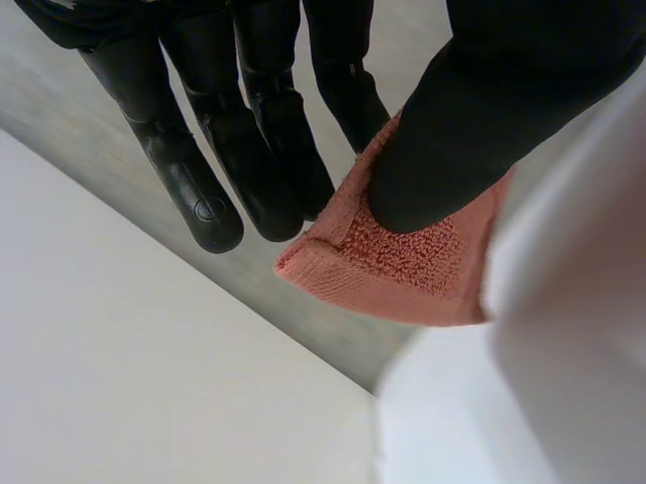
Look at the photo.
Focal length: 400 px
1. The point at (385, 18) nearer to the lens than the point at (257, 283)?
a: No b: Yes
b
2. I'm trying to tell which is farther from the camera, the point at (568, 327) or the point at (194, 330).
a: the point at (194, 330) b: the point at (568, 327)
a
3. Measure the point at (385, 18) to the point at (194, 330), straight line.
a: 49.0 cm b: 25.8 cm
a
